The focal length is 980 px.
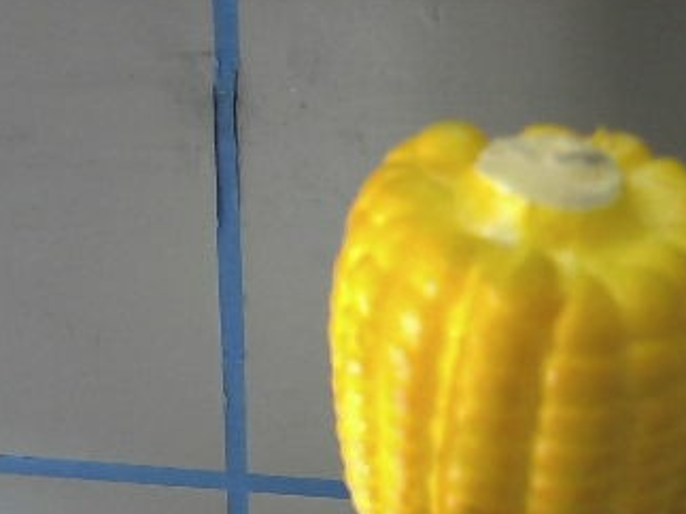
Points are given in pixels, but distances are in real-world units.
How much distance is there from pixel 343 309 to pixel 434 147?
0.021 meters

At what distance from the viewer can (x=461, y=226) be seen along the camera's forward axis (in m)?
0.100

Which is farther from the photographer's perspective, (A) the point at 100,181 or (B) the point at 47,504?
(B) the point at 47,504

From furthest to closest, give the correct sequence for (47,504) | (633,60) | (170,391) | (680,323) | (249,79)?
(47,504) > (170,391) > (249,79) > (633,60) > (680,323)

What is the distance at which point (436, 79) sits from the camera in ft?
1.264

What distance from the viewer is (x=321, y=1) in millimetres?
381

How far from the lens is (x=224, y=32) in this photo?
0.392 m

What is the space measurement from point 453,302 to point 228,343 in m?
0.353

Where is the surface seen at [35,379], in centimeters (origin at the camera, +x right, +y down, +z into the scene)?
(-14.0, 5.5, 46.4)

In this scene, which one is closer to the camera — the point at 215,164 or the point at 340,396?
the point at 340,396

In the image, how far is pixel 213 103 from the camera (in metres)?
0.403

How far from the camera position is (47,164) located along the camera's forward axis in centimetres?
42.4

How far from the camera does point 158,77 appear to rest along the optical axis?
403 millimetres

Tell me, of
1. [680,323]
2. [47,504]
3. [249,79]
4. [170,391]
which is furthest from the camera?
[47,504]

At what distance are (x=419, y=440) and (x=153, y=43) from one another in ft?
1.060

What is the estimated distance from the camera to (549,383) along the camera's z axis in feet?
0.312

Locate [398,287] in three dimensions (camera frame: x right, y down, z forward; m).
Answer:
(0.006, 0.003, 0.100)

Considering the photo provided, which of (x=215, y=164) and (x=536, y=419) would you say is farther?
(x=215, y=164)

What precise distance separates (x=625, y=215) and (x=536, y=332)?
0.017 m

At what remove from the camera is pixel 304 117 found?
40.0cm

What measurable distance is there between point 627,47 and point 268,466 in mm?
247

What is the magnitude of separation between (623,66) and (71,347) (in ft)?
0.886

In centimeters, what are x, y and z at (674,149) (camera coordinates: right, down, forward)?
(13.2, -4.3, 38.0)
